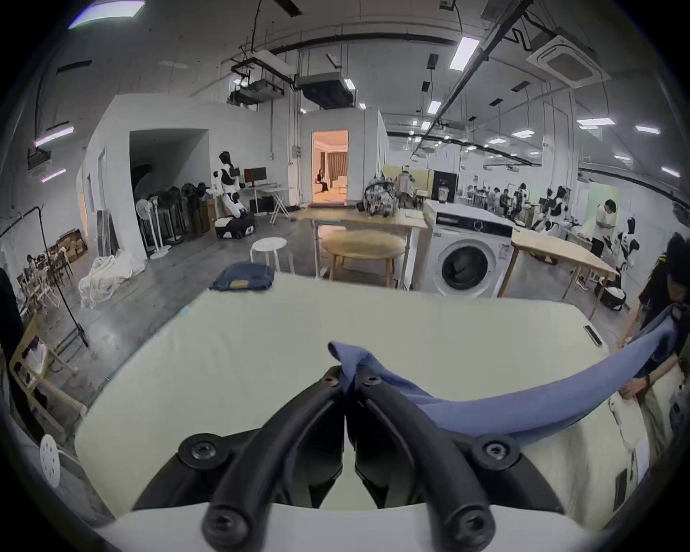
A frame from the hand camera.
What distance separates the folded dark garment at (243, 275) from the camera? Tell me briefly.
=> About 0.84 m from the camera.
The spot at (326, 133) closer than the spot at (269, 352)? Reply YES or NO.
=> NO
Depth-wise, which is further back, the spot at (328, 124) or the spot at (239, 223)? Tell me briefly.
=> It's the spot at (328, 124).
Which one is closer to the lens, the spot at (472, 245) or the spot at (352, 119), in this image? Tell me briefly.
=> The spot at (472, 245) is closest.
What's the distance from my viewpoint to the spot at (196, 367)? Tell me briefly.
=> 0.44 m, roughly.
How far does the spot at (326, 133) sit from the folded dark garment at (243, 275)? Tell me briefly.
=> It's about 6.26 m.
